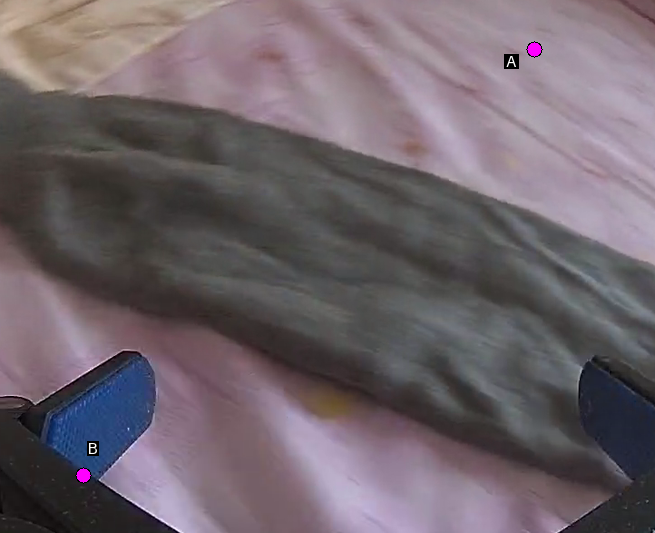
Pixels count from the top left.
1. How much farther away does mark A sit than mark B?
34.3 centimetres
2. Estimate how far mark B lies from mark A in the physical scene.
42.0 centimetres
